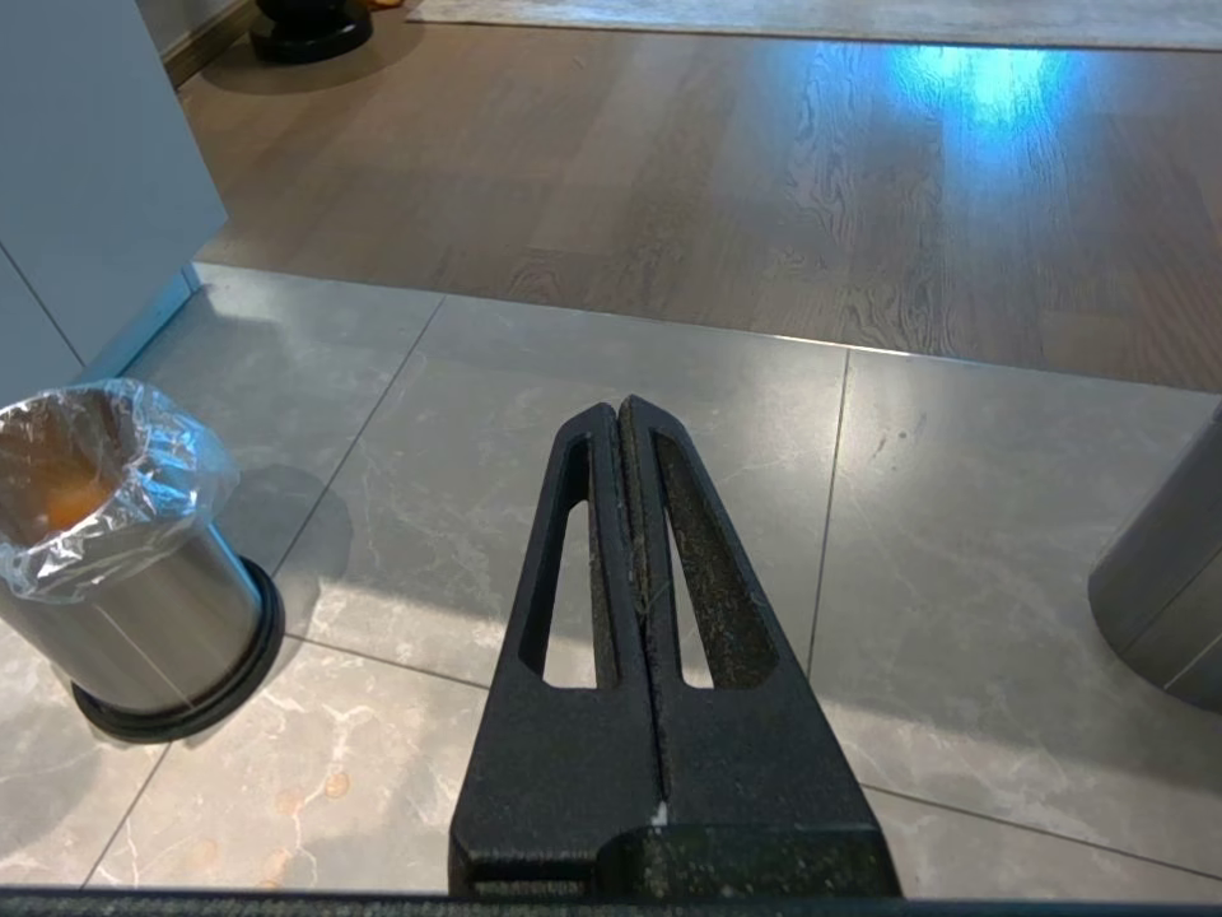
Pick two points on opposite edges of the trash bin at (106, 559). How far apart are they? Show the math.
Physical size: about 23.0 cm
Edges: (36, 647), (209, 432)
Apparent size = sqrt((209 - 36)^2 + (647 - 432)^2) = 276 px
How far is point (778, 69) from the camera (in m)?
1.615
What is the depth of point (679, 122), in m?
1.513
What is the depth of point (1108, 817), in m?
0.690
